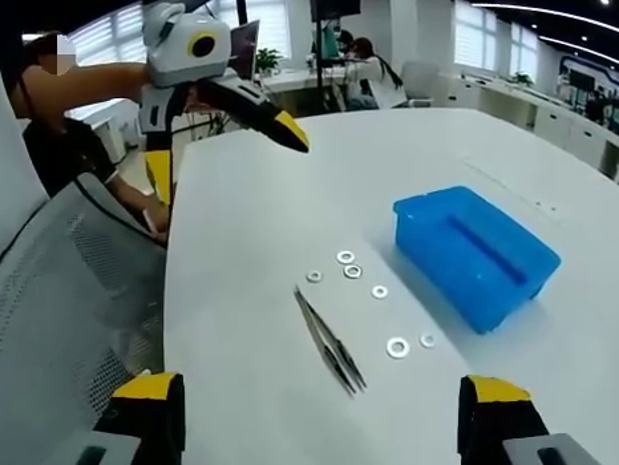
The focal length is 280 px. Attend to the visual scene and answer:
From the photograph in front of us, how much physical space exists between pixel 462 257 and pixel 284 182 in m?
0.309

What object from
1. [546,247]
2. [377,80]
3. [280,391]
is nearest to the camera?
[280,391]

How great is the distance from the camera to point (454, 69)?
359.3 centimetres

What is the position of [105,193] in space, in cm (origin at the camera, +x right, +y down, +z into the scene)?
(-25.4, -5.4, 28.1)

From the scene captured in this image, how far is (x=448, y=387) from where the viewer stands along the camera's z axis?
177mm

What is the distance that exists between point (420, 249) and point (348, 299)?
91mm

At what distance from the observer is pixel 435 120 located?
2.658 feet

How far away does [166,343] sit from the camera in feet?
0.758

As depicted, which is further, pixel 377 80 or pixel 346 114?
pixel 377 80

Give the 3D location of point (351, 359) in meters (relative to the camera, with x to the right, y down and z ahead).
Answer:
(0.033, 0.102, 0.209)

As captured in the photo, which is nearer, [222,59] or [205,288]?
[222,59]

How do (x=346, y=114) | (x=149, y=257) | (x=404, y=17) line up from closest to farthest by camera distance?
(x=149, y=257), (x=346, y=114), (x=404, y=17)

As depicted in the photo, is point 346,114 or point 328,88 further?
point 328,88

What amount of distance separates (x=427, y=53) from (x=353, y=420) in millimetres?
4599

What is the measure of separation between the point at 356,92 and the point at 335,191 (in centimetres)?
213.4

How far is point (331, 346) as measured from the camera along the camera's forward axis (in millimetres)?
223

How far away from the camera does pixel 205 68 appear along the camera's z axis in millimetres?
222

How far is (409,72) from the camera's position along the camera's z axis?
2.054m

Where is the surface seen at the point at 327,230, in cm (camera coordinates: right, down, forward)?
(2.3, -0.3, 35.6)

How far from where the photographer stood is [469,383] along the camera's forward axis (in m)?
0.092

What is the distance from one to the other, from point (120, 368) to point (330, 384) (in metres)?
0.203

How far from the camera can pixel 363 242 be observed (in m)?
0.331

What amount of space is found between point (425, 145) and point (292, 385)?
0.592 meters
